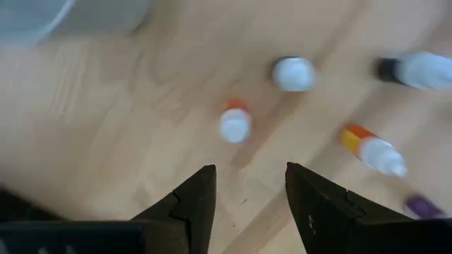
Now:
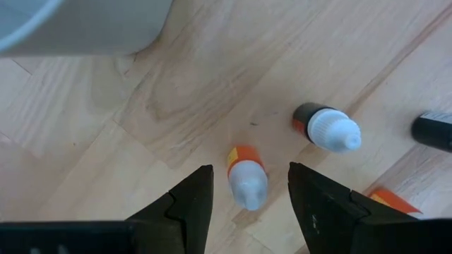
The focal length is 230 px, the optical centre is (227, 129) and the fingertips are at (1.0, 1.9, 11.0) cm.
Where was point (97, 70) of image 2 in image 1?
[104, 49]
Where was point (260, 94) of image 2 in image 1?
[240, 53]
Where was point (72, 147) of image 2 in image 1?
[93, 116]
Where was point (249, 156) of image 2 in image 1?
[237, 105]
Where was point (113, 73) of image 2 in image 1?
[118, 50]
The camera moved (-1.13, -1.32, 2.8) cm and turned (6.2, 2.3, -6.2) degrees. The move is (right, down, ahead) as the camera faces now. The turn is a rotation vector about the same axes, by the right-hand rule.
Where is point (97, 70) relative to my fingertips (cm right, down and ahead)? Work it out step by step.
Match in image 1: (104, 49)
Lens distortion: small
Corrected for the turn = (104, 49) rotated by (-6.2, -2.3, 6.2) degrees = (104, 62)
Parallax in y = 62 − 70 = -8 px, too small to triangulate
Estimated depth ≈ 11.9 cm
Right of the camera ≈ -6.9 cm
Down from the camera ≈ -3.1 cm
Offset = (right, down, depth) − fingertips = (-6.9, -3.1, 11.9) − (1.0, 1.9, 11.0) = (-7.9, -5.0, 0.9) cm
Between the fingers? no
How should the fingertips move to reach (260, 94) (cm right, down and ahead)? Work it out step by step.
Match in image 1: (240, 53)
Lens distortion: small
Corrected for the turn = (240, 53) rotated by (-6.2, -2.3, 6.2) degrees = (237, 81)
Parallax in x = 237 − 260 = -23 px
Pixels from centre = 237 − 227 = 10 px
Depth = (focal length × move right − pixels from centre × move ahead) / parallax = (230 × (-1.13) − 10 × 2.8) / (-23) = (-259.9 − 28) / (-23) = -287.9 / (-23) = 12.5 cm
Right of the camera = (x − centre x) × depth / focal length = (260 − 227) × 12.5 / 230 = 1.8 cm
Down from the camera = (y − centre y) × depth / focal length = (94 − 129) × 12.5 / 230 = -1.9 cm
Offset = (right, down, depth) − fingertips = (1.8, -1.9, 12.5) − (1.0, 1.9, 11.0) = (0.8, -3.8, 1.5) cm
Between the fingers? no
